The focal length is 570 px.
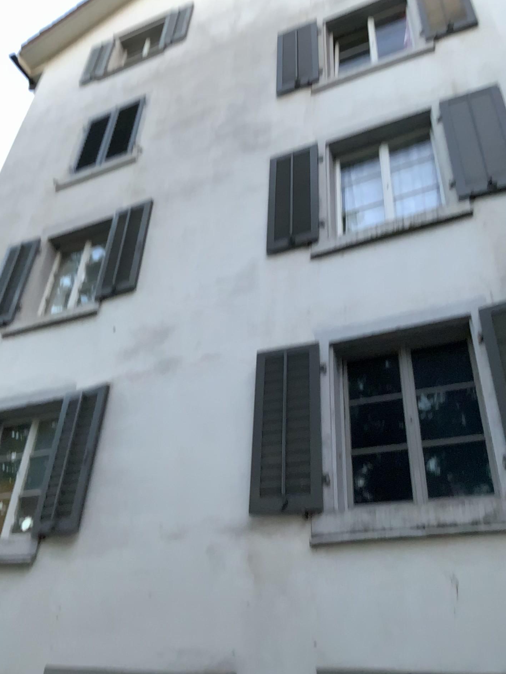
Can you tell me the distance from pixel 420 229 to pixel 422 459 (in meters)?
2.01

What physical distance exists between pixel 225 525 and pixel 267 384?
3.73 ft

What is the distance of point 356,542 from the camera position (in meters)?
3.72

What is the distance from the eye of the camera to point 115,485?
5000mm

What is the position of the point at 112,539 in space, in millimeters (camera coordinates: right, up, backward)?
(-1140, -1645, -4679)

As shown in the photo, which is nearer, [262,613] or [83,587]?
[262,613]

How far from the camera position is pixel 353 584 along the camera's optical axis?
362 cm

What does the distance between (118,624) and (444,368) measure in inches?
121

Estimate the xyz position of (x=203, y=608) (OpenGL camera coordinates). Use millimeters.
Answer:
(-341, -1878, -3980)

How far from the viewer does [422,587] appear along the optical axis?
343 cm

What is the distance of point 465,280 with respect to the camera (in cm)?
447

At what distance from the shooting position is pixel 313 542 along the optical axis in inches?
151

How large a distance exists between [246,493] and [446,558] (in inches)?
58.3

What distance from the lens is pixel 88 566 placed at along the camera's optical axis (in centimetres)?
461

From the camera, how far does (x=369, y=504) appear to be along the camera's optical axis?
13.1 feet

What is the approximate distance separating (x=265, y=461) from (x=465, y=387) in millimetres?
1573

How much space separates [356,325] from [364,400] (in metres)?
0.62

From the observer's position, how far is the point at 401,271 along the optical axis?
4792 mm

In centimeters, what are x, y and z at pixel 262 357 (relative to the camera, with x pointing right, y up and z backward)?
(8, -17, -483)
